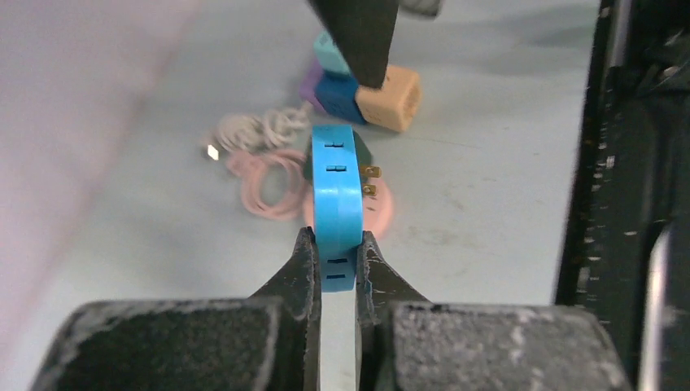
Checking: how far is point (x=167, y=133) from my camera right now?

Looks like 603mm.

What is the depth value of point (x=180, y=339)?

Estimated at 32mm.

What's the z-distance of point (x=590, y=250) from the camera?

Its depth is about 322mm.

